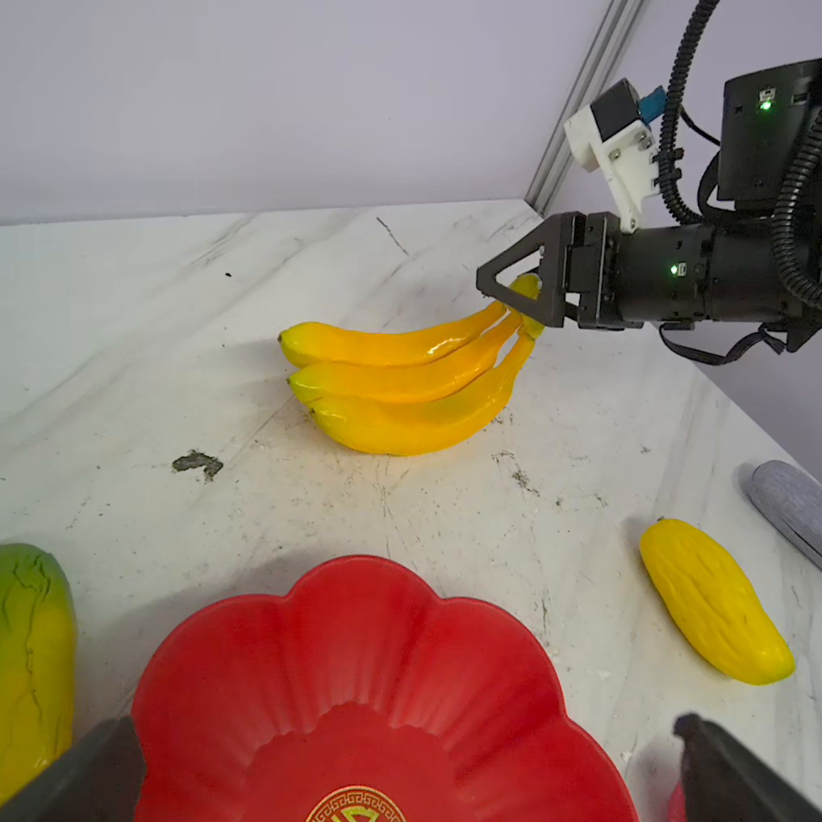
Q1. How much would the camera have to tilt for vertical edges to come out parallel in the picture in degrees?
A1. 43

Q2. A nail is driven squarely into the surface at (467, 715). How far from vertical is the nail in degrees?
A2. 40

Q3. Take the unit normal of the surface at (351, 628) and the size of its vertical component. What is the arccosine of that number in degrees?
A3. 42

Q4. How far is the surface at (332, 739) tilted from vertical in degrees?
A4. 88

